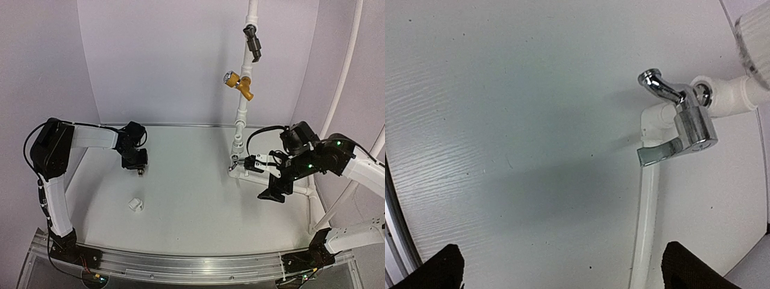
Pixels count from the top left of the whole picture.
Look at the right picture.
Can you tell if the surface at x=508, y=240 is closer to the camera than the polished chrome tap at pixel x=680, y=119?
No

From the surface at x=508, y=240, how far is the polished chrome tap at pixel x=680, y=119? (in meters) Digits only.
0.23

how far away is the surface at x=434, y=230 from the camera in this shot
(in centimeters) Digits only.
24

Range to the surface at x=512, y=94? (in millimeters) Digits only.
278

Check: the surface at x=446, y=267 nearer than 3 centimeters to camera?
No

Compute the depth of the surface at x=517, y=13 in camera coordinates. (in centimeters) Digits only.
28

